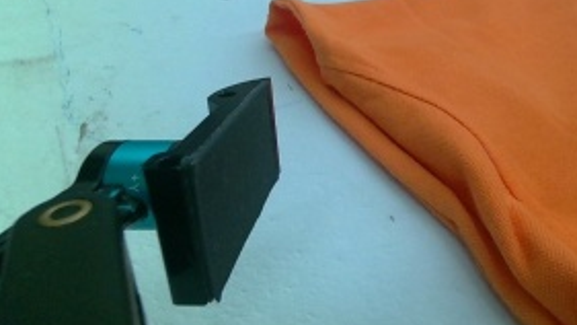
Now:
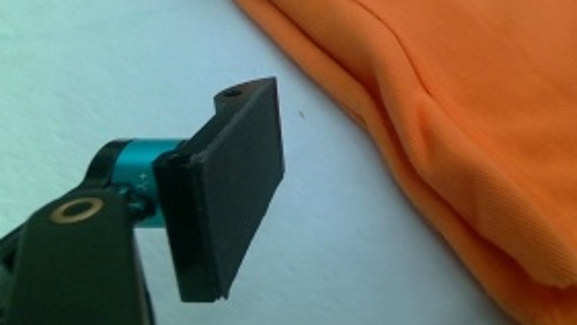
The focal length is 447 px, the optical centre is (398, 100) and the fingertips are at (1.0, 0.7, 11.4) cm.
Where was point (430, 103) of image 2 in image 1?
[522, 209]
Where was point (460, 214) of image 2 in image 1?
out of view
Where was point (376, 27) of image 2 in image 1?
[459, 131]
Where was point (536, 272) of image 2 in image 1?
out of view
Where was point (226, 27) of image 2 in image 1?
[312, 130]
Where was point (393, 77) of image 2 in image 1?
[483, 182]
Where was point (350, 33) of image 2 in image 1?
[435, 139]
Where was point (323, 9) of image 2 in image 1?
[407, 114]
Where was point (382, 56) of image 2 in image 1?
[470, 161]
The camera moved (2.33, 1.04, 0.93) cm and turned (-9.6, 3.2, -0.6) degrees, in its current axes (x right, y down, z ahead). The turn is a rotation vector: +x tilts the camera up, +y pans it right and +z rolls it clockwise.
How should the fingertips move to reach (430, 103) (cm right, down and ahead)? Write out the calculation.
Same point in image 1: (522, 209)
Lens distortion: small
Without the rotation = (522, 209) rotated by (9.6, -3.2, 0.6) degrees = (492, 132)
Parallax in x = 492 - 430 = 62 px
Pixels from centre = 492 - 398 = 94 px
Depth = (focal length · move right - pixels from centre · move ahead) / parallax = (447 · 2.33 - 94 · 0.93) / 62 = (1041.51 - 87.42) / 62 = 954.09 / 62 = 15.4 cm
Right of the camera = (x - centre x) · depth / focal length = (430 - 398) · 15.4 / 447 = 1.1 cm
Down from the camera = (y - centre y) · depth / focal length = (103 - 100) · 15.4 / 447 = 0.1 cm
From the fingertips = (right, down, depth) - fingertips = (1.1, 0.1, 15.4) - (1.0, 0.7, 11.4) = (0.1, -0.6, 4.0) cm
If I closed now, would that point be between the fingertips? no
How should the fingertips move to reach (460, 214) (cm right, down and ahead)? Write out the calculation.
Same point in image 1: out of view, so can't triangulate
Depth by eye ≈ 13.7 cm
Right of the camera = (x - centre x) · depth / focal length = (460 - 398) · 13.7 / 447 = 1.9 cm
Down from the camera = (y - centre y) · depth / focal length = (214 - 100) · 13.7 / 447 = 3.5 cm
From the fingertips = (right, down, depth) - fingertips = (1.9, 3.5, 13.7) - (1.0, 0.7, 11.4) = (0.9, 2.8, 2.3) cm
If I closed now, would that point be between the fingertips? no
